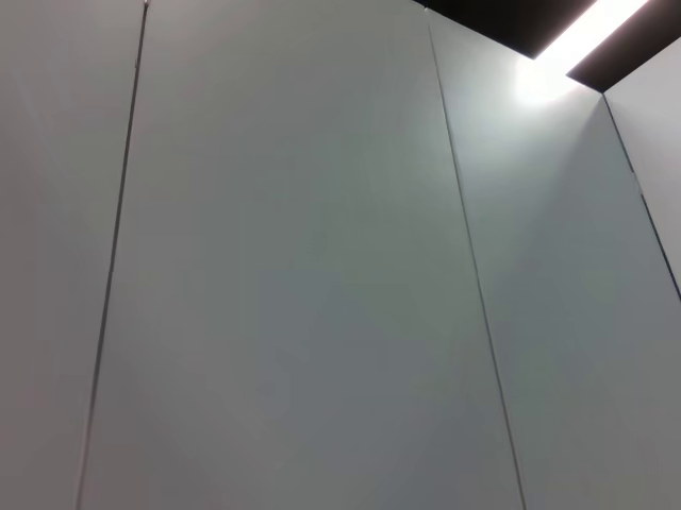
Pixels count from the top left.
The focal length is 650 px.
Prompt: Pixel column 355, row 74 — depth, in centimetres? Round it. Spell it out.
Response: Seventy-eight centimetres

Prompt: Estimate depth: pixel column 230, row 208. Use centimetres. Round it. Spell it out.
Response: Sixty-one centimetres

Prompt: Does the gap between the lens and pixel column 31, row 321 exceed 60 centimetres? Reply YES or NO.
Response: NO

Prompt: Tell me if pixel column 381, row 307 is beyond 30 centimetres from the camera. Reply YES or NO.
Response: YES

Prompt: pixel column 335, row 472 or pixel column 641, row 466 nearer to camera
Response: Pixel column 335, row 472

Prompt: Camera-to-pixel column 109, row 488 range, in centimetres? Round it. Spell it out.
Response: Forty-six centimetres

